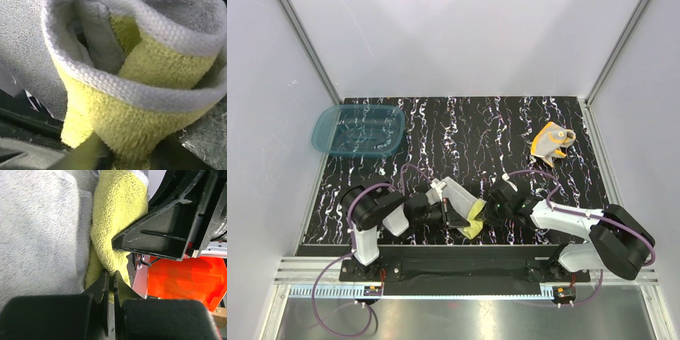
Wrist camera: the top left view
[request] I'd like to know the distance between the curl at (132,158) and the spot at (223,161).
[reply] 7.5 cm
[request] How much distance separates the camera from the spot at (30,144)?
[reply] 16.3 cm
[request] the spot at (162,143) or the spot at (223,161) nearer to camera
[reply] the spot at (162,143)
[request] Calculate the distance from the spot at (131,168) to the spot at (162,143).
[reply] 1.6 cm
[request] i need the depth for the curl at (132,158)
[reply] 10.4 cm
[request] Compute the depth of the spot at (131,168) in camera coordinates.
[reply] 10.9 cm
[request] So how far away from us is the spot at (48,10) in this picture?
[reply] 9.5 cm
